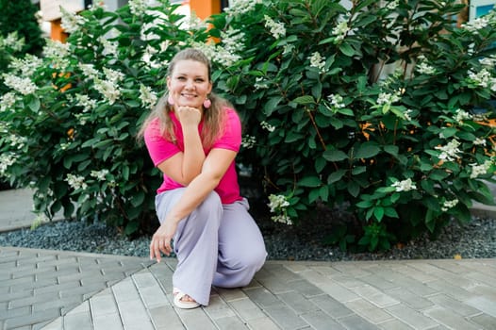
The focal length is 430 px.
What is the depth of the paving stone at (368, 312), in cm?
236.5
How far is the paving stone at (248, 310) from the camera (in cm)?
240.8
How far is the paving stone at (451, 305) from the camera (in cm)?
241.2
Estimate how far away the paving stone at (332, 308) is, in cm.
242.9
